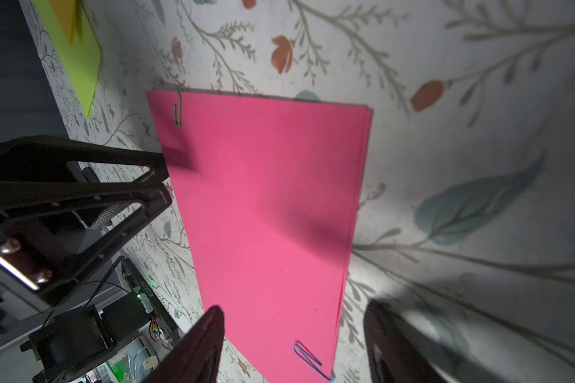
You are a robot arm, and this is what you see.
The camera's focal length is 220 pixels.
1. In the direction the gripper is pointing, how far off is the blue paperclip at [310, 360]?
Approximately 0.016 metres
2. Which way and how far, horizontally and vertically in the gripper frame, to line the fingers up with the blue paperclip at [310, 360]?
Right by 0.007 metres, down by 0.059 metres
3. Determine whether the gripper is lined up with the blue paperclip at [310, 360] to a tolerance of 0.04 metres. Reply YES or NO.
NO
